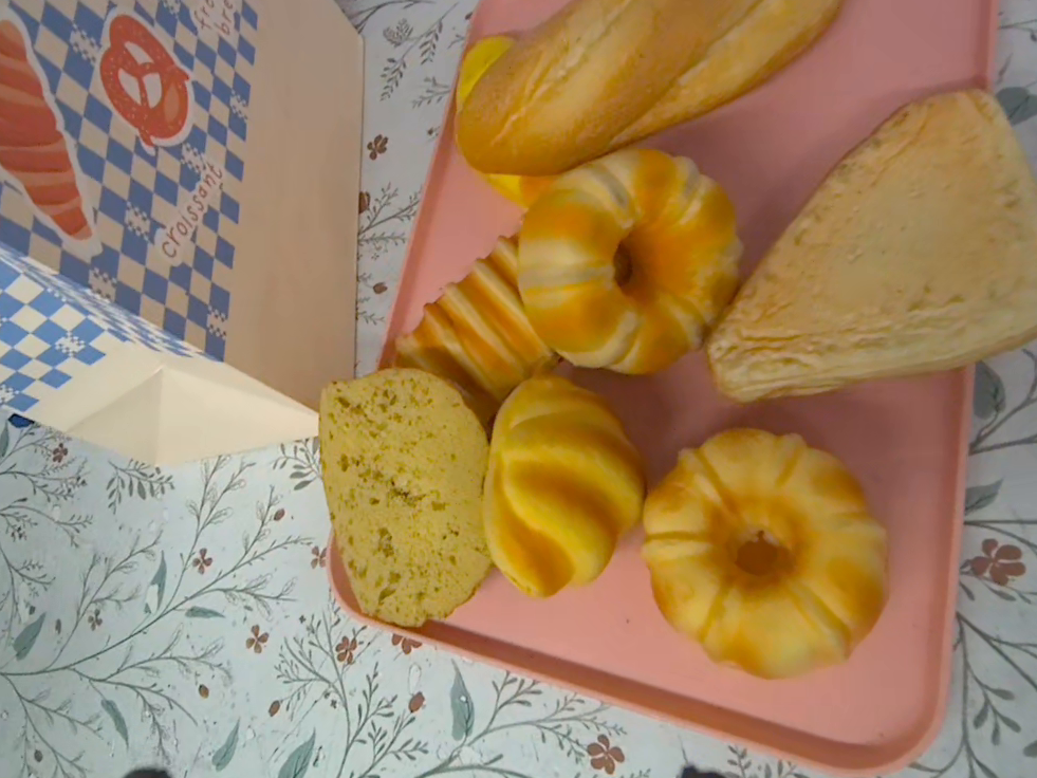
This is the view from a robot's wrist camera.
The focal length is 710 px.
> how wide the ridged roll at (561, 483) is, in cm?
Approximately 6.3 cm.
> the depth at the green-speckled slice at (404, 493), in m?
Looks like 0.329 m.
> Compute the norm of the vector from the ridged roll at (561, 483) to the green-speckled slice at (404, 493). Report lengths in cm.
Best guess: 8.6 cm.
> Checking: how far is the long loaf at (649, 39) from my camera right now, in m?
Roughly 0.314 m.
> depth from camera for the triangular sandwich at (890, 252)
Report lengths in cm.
Estimated at 26.3 cm.
